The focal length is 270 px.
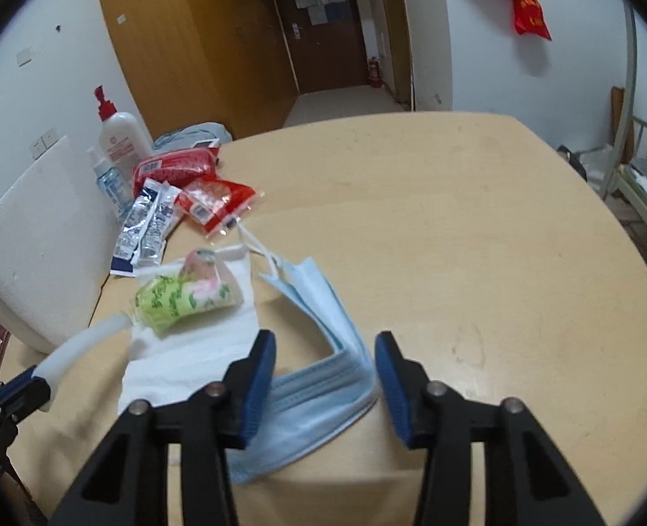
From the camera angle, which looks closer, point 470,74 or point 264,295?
point 264,295

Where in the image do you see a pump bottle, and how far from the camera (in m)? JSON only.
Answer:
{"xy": [119, 136], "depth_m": 0.268}

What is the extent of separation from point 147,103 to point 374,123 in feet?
5.562

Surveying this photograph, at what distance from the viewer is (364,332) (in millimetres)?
150

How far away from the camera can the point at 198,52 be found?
1.036m

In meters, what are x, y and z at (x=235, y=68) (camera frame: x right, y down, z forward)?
(-0.602, -1.323, 1.431)

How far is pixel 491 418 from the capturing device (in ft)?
0.207

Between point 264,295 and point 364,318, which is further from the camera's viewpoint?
point 264,295

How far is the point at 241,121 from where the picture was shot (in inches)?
62.05

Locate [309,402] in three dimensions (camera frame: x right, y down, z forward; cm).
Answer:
(-0.6, 6.4, 11.2)

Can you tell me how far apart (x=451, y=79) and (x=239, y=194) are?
140.6 centimetres

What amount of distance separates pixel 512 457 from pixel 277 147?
1.258 ft

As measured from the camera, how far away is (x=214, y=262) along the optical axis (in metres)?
0.168

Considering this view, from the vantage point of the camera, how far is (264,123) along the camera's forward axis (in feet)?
6.492

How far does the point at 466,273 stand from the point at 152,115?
1.918 m

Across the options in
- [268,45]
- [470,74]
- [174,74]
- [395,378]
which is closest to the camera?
[395,378]

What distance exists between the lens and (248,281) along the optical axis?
19.2 cm

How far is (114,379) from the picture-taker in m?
0.153

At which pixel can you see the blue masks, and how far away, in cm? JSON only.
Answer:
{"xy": [349, 355], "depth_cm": 11.4}
